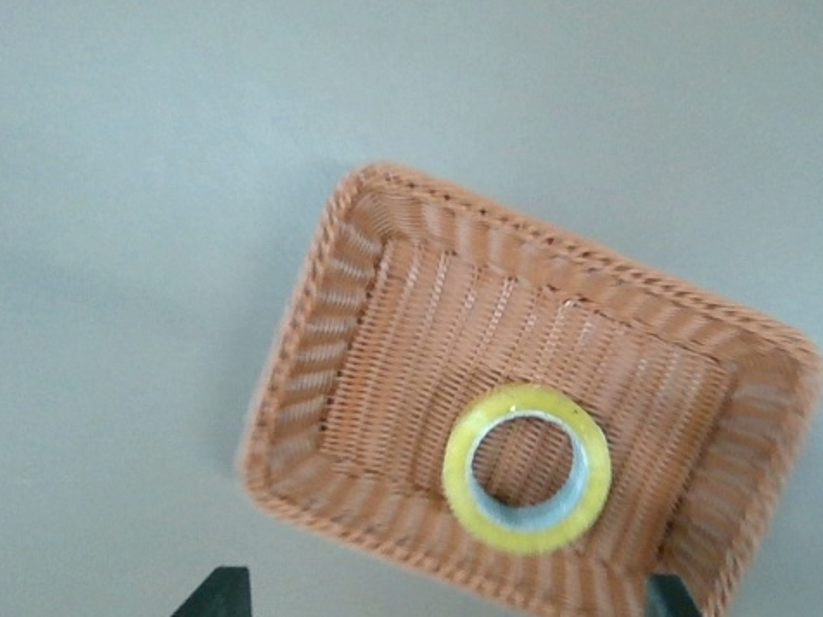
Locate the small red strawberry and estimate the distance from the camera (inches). Not in the image
